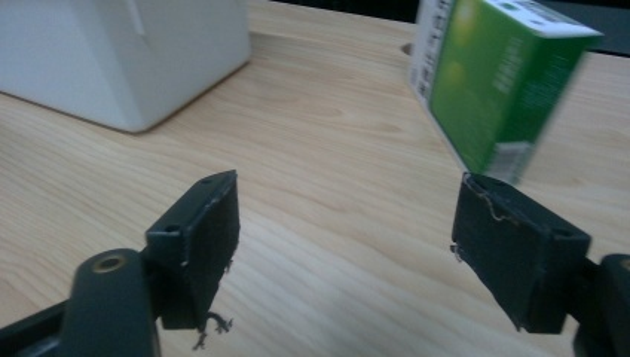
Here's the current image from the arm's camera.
**distance from camera to the surface at x=217, y=43? Answer in inches.**
10.8 in

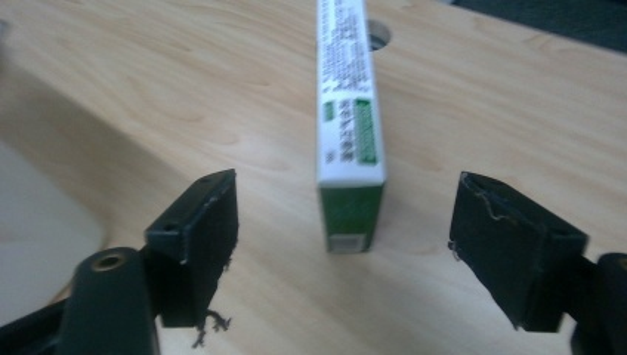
**distance from camera to the surface at x=336, y=191? Answer in inches.**
5.3 in

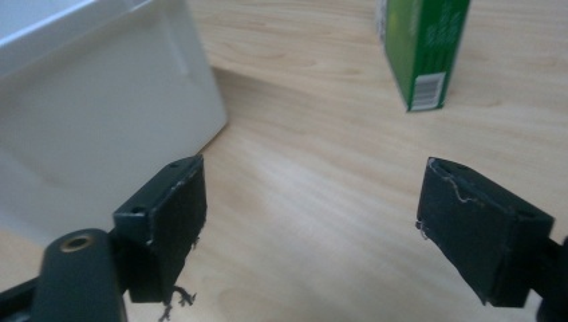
**distance from camera to the surface at x=499, y=74? Answer in inches.**
9.6 in

